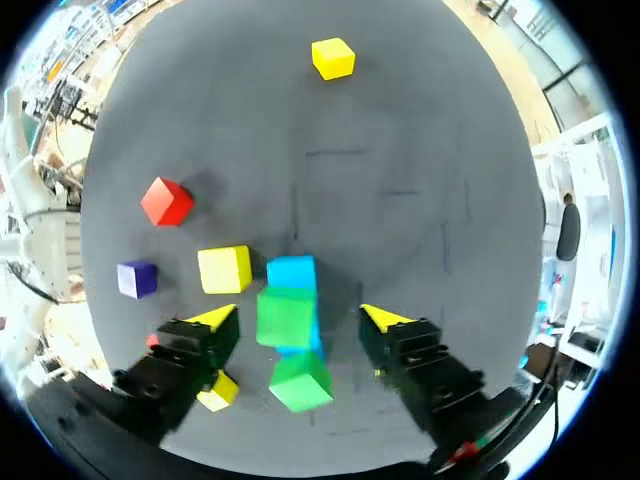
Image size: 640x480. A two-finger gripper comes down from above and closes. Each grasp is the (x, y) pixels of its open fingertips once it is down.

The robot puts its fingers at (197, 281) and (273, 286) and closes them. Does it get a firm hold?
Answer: No

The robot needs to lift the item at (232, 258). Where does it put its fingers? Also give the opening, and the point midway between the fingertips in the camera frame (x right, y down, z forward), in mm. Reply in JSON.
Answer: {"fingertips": [[224, 296], [237, 235]], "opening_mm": 52, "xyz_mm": [-60, 27, 158]}

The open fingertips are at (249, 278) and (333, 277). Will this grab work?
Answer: Yes

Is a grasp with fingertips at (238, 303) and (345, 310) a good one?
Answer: Yes

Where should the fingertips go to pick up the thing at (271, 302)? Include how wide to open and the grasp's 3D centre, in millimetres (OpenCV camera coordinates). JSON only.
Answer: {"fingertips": [[252, 291], [330, 295]], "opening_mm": 52, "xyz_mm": [-10, 40, 135]}

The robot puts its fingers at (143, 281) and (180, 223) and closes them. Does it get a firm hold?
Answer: No

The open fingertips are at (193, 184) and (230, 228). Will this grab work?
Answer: No

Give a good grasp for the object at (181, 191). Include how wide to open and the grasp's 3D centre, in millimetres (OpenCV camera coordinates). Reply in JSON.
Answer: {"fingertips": [[161, 242], [185, 165]], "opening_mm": 74, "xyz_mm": [-120, -26, 161]}

